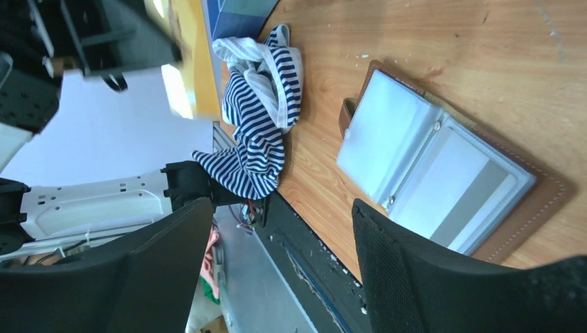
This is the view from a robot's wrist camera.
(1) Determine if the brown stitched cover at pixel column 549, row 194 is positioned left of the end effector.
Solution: No.
